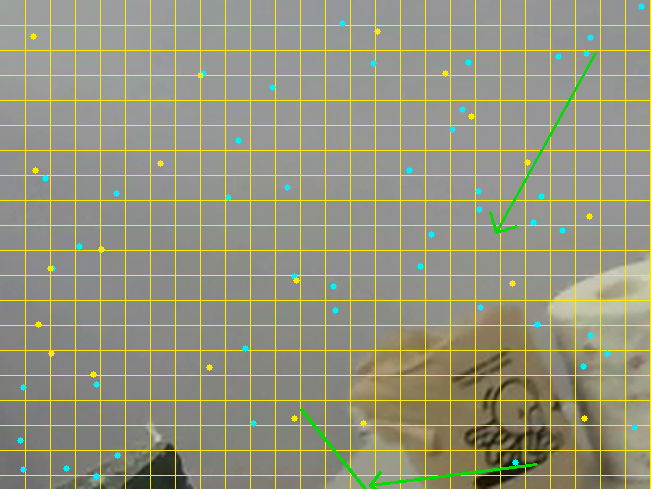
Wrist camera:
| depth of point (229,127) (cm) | 86.9 |
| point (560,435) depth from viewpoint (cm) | 57.3 |
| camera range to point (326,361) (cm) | 90.0 |
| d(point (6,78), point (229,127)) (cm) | 22.5 |
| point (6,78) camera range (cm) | 95.7 |
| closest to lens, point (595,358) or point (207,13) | point (595,358) |
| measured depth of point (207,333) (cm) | 95.1 |
